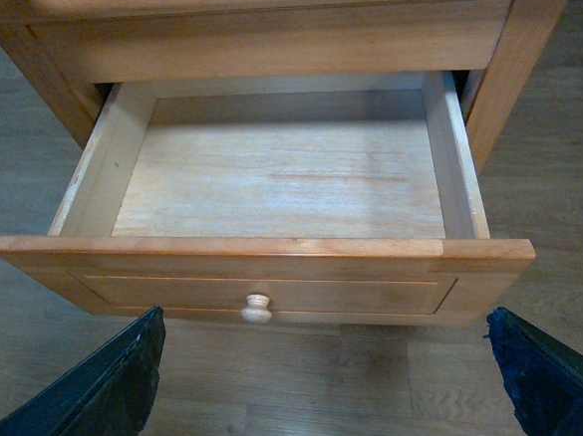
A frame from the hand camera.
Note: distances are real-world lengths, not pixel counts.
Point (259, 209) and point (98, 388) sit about thirteen inches from each other.
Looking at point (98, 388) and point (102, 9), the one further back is point (102, 9).
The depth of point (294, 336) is twenty-five inches.
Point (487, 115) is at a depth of fifteen inches.
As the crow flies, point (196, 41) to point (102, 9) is three inches.
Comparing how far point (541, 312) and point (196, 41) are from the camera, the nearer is point (196, 41).
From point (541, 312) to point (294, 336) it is fifteen inches.
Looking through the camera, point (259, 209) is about sixteen inches away.
